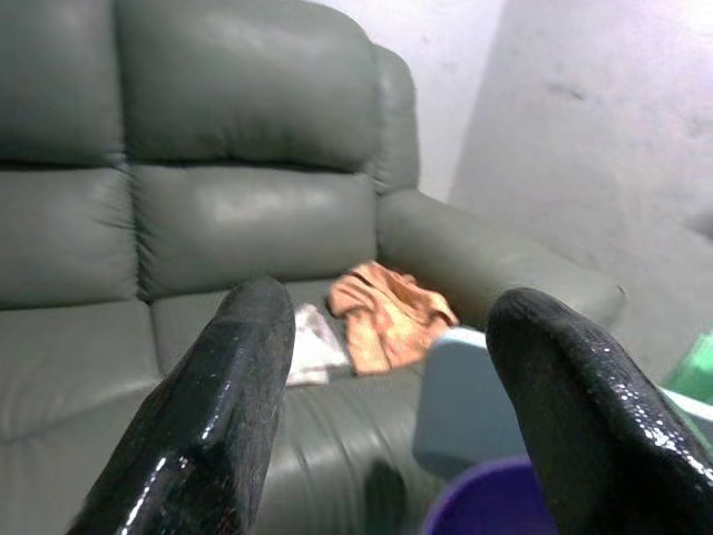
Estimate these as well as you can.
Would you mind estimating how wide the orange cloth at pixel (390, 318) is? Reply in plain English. The orange cloth at pixel (390, 318) measures 7.9 in across.
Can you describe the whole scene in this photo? Two dark, glossy gripper fingers reach toward a grey-green padded sofa set against a pale wall. A crumpled orange cloth and a whitish cloth lie on the seat near the armrest. At the lower right are a grey-blue object, part of something round and purple, and a bit of green at the edge.
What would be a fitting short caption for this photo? Gripper facing cloths on a sofa
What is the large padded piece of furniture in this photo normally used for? Sitting and relaxing
